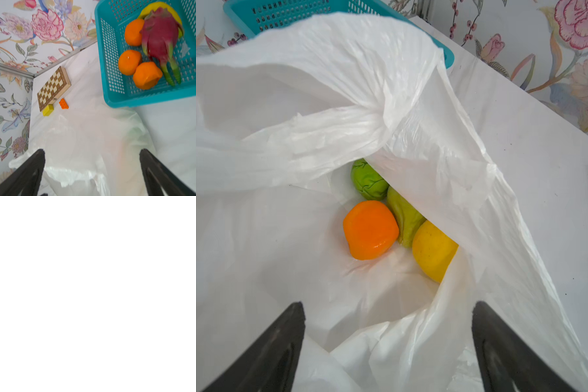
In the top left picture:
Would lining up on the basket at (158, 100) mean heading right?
Yes.
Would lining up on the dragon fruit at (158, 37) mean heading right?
Yes.
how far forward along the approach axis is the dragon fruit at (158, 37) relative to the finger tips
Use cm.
22.9
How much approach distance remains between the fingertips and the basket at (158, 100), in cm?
13.2
